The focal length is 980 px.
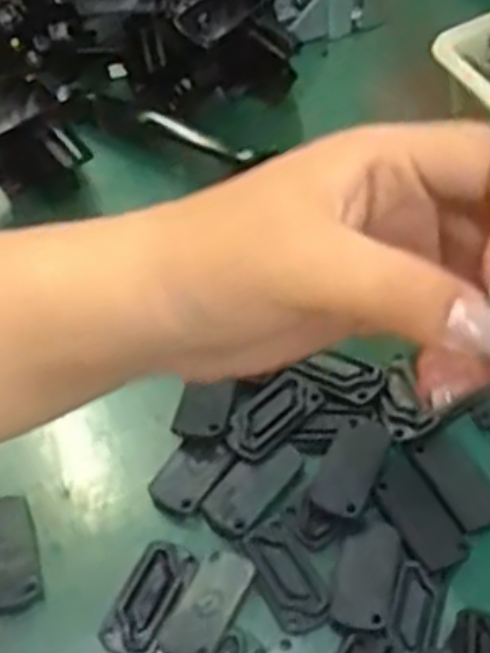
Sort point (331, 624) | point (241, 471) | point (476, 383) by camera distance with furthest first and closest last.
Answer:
1. point (241, 471)
2. point (331, 624)
3. point (476, 383)

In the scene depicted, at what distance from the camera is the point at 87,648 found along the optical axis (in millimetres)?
389

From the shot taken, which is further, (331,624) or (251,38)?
(251,38)

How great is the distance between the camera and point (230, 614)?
39.0 centimetres

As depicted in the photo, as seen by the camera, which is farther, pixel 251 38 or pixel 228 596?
pixel 251 38

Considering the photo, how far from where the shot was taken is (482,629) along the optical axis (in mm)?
376

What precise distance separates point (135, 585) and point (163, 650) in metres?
0.030

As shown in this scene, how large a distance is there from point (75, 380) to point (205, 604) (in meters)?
0.138

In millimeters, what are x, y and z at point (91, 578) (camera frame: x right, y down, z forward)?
(-63, 104, 405)

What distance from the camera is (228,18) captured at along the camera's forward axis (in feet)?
1.699

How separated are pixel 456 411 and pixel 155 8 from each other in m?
0.269

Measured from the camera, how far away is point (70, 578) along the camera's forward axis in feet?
1.331

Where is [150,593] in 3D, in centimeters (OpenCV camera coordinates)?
(-3.8, 10.8, 39.8)

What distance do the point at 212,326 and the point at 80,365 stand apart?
0.047 m

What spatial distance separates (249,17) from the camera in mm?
521

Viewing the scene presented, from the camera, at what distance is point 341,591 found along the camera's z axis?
0.395m

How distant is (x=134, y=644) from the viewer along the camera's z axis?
38.8 cm

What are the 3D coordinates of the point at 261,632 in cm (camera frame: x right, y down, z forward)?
(0.7, 12.0, 38.5)

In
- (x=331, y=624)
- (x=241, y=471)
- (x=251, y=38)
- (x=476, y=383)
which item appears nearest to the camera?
(x=476, y=383)

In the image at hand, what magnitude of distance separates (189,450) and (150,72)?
0.228 m

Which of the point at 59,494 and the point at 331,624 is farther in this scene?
the point at 59,494

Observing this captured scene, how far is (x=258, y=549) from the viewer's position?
0.407 meters

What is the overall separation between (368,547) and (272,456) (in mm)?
58
